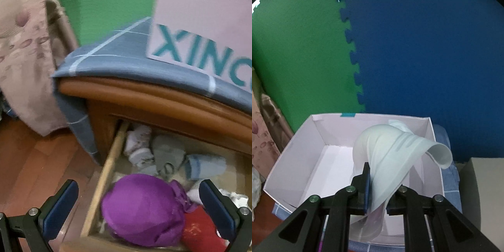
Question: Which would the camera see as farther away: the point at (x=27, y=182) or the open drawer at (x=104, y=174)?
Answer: The farther one is the point at (x=27, y=182).

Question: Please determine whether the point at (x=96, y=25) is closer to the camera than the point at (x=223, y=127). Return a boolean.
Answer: false

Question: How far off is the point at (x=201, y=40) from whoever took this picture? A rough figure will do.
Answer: The depth is 11 cm.

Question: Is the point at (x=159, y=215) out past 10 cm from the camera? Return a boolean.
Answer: true

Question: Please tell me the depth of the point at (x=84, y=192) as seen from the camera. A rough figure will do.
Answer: Maybe 50 cm.

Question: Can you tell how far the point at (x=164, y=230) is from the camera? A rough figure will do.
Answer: It's 17 cm away.

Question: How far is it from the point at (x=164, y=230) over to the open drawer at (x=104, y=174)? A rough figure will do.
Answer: It's about 14 cm.

